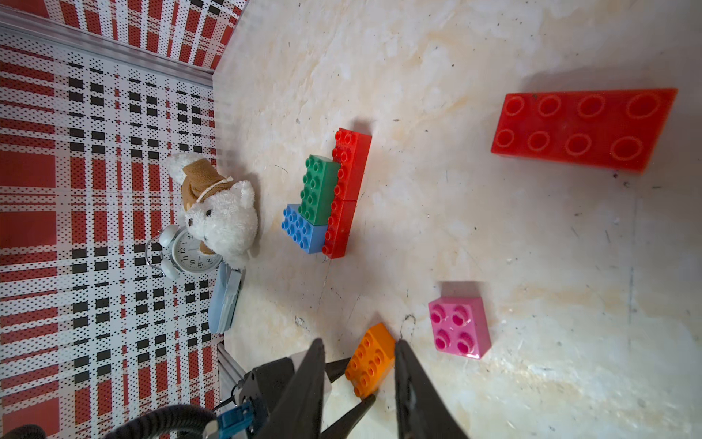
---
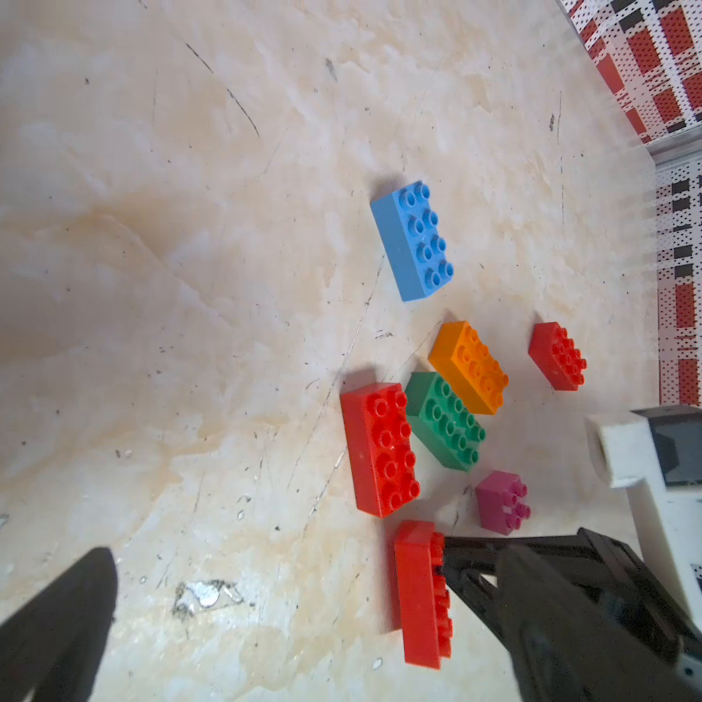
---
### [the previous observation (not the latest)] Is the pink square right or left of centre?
right

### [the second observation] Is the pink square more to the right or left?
right

